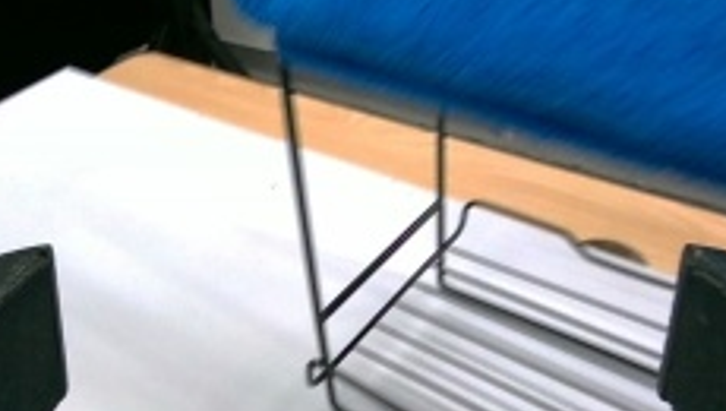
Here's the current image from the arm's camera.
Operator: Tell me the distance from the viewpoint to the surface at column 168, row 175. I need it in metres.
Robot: About 0.525 metres.
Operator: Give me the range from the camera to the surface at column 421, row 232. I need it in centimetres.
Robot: About 45.1 centimetres.
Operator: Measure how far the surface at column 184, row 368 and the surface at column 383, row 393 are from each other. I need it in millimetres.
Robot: About 111 millimetres.
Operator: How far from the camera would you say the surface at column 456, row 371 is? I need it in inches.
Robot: About 14.2 inches.
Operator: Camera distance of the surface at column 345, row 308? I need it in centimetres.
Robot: About 40.0 centimetres.
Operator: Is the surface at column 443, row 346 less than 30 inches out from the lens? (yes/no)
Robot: Yes.
